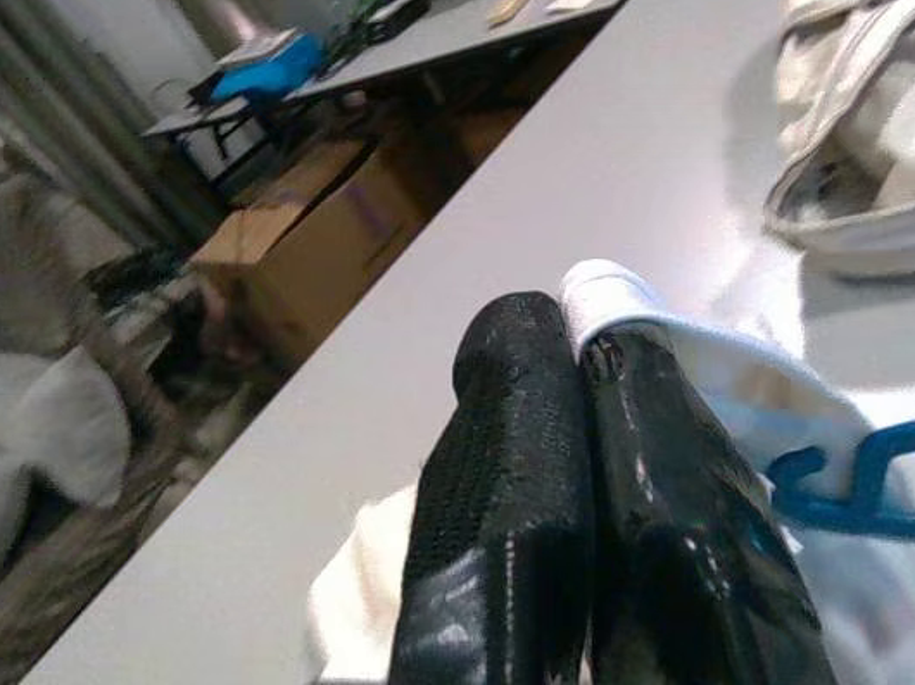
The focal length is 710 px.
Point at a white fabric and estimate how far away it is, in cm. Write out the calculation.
Position in the image: (49, 413)
Endpoints: (50, 361), (57, 488)
Apparent size = √((57 - 50)² + (488 - 361)²) = 127 px
True size ≈ 18.6 cm
Depth = focal length · true size / apparent size = 710 · 18.6 / 127 = 104.0 cm
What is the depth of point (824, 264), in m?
0.370
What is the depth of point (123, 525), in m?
1.038
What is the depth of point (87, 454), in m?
1.022
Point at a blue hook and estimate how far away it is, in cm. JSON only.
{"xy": [864, 513], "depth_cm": 17.7}
